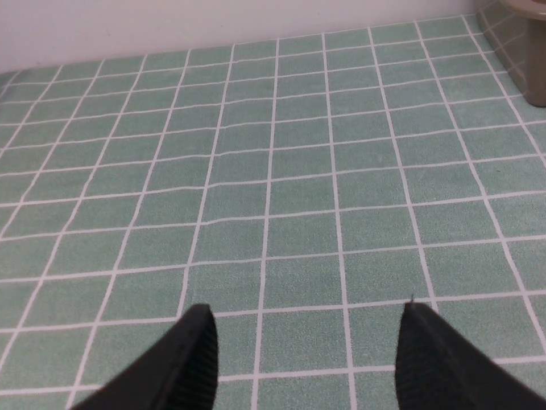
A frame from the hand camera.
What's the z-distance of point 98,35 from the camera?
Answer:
56.9 centimeters
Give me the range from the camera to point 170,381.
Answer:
8.3 centimeters
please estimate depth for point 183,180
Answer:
39.3 centimeters
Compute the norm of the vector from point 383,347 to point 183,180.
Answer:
20.3 centimeters
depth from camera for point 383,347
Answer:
26.1 centimeters
